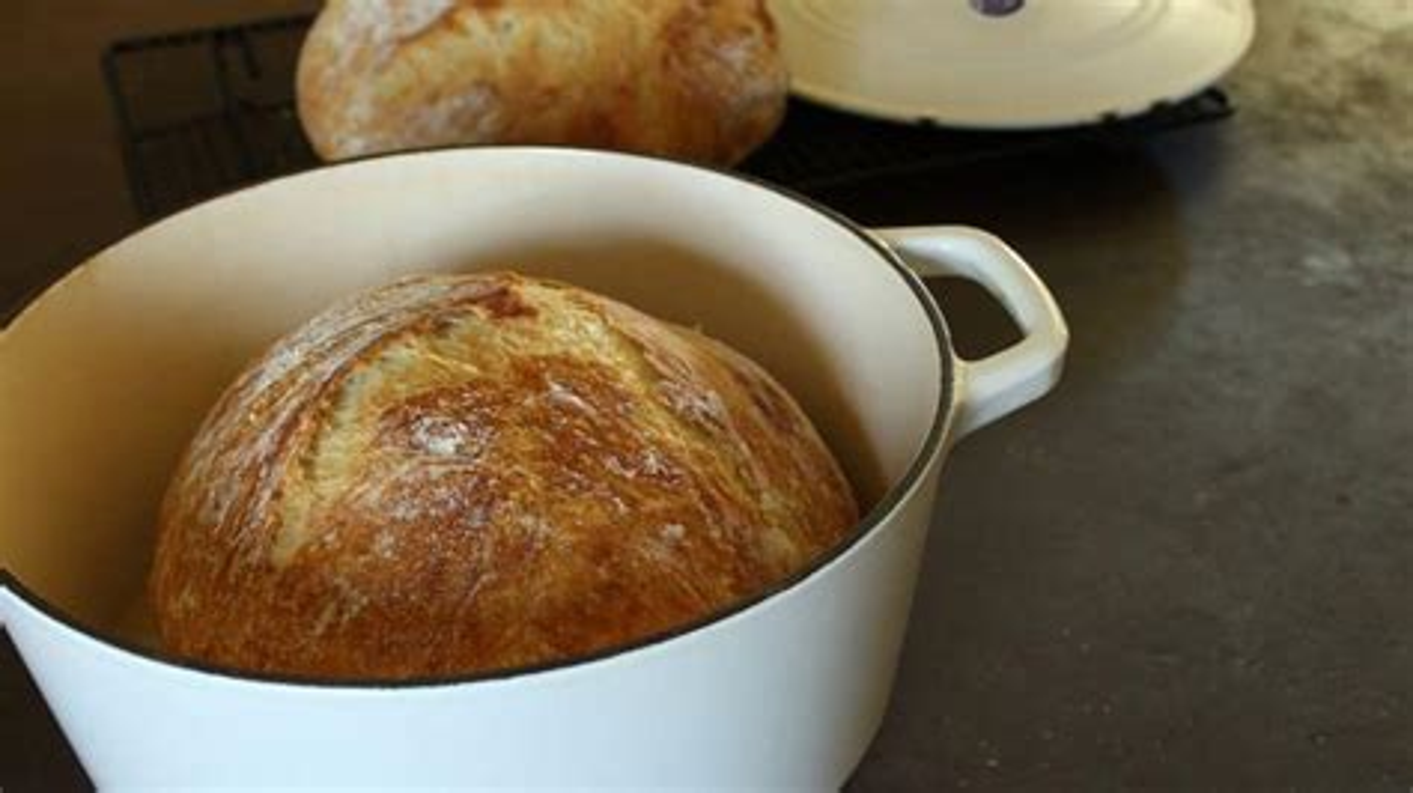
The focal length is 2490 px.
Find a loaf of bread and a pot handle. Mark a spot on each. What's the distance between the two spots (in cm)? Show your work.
Loaf of bread: at (484, 490), depth: about 65.1 cm
Pot handle: at (1015, 296), depth: about 70.3 cm
Gap across the image: about 15.5 cm
Depth gap = 70.3 - 65.1 = 5.2 cm
Straight-line distance = sqrt(gap across the image^2 + depth gap^2) = sqrt(15.5^2 + 5.2^2) = 16.3 cm
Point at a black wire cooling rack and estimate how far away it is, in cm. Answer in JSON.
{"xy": [257, 132], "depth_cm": 102.5}
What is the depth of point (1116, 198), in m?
0.994
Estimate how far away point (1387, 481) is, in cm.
83.7
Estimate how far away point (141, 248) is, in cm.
74.2
